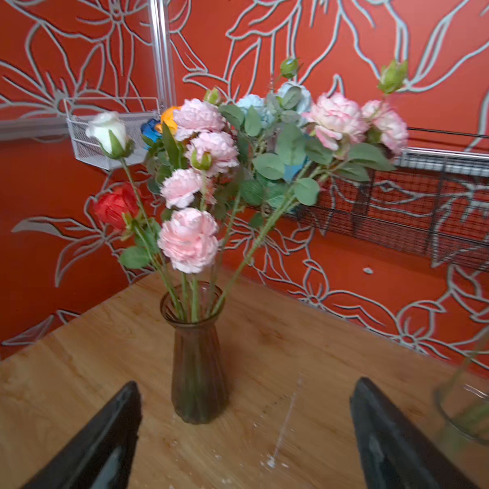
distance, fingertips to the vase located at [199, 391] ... 40.2 centimeters
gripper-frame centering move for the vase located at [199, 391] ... left: 7.7 centimeters, then down: 32.2 centimeters
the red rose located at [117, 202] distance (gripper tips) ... 37.4 centimeters
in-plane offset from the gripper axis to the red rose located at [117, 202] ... left: 18.8 centimeters, then down: 5.2 centimeters
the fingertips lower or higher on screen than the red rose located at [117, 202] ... lower
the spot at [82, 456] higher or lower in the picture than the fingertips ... lower
